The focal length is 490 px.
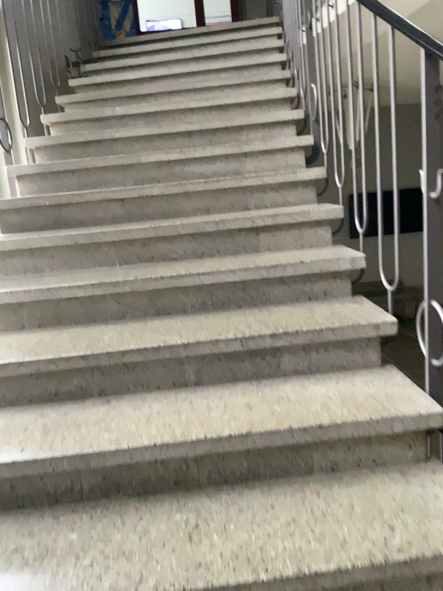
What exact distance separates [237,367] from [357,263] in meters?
0.64

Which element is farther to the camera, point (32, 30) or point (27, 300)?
point (32, 30)

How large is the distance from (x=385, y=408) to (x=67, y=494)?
2.87 ft

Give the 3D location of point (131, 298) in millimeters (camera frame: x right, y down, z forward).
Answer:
(-327, 32, 1809)

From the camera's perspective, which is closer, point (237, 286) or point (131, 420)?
point (131, 420)

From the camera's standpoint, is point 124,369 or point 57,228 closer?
point 124,369

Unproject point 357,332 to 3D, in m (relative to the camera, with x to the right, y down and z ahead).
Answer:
(0.42, 0.13, 1.52)

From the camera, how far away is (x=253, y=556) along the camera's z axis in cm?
106

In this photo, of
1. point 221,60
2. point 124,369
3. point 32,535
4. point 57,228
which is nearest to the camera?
point 32,535

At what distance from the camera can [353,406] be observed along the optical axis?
53.5 inches

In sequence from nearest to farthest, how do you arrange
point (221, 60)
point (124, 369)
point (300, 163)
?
point (124, 369) → point (300, 163) → point (221, 60)

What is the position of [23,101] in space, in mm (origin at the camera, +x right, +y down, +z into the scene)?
(-1102, -1046, 2748)

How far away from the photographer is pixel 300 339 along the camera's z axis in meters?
1.54

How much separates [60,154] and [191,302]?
157cm

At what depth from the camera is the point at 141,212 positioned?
2291 millimetres

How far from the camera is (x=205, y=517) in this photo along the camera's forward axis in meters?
1.21

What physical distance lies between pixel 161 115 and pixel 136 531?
8.56ft

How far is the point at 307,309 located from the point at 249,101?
1955mm

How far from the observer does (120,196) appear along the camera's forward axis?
2367 mm

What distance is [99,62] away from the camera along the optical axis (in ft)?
13.3

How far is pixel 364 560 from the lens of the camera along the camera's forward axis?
3.33 feet

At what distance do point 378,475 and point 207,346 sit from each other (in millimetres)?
600

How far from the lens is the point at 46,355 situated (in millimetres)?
1538
